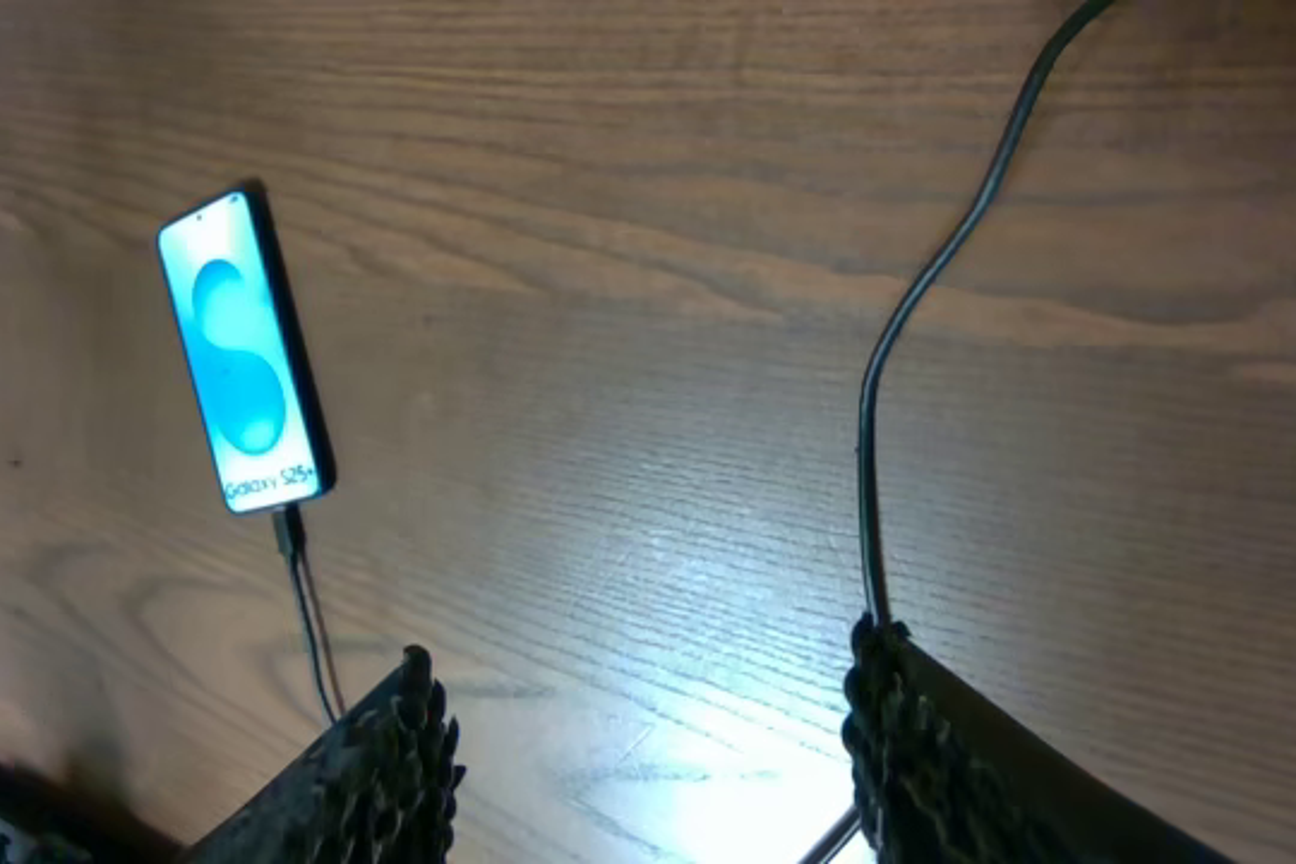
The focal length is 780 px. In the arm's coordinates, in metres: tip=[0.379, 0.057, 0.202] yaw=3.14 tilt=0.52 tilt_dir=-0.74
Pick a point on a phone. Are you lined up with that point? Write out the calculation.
Phone: pixel (222, 255)
Going straight down, the gripper lands at: (846, 475)
Gap right in the picture ≈ -0.306 m
Gap up in the picture ≈ 0.095 m
Picture right, in the arm's axes = (cos(yaw), sin(yaw)) = (cos(3.14), sin(3.14)) = (-1.000, 0.002)
Picture up, in the arm's axes = (-sin(yaw), cos(yaw)) = (-0.002, -1.000)
Move = gap right × picture right + gap up × picture up = -0.306 × (-1.000, 0.002) + 0.095 × (-0.002, -1.000) = (0.306, -0.096) m
New position = tip + move = (0.379, 0.057) + (0.306, -0.096) = (0.685, -0.039) m
Distance to move = √(0.306² + (-0.096)²) = 0.321 m
Lined up (within 0.02 m)? 0.321 ≥ 0.02, so no
